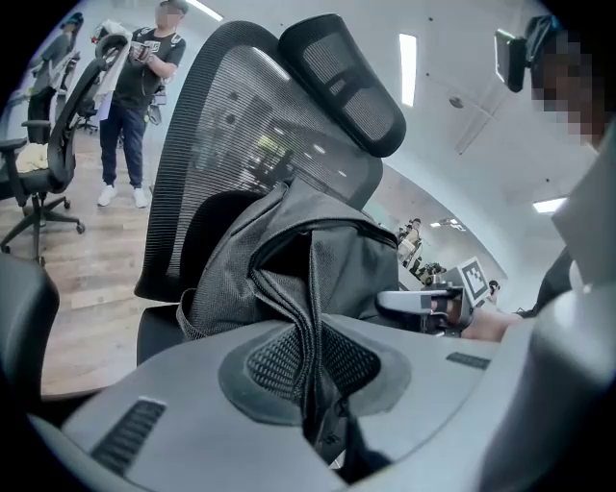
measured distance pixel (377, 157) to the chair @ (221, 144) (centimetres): 37.6
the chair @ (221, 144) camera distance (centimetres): 17.7
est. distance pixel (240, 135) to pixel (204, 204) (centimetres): 12.5
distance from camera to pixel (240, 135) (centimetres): 18.8
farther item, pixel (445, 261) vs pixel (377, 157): pixel (445, 261)
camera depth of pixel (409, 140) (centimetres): 243.3
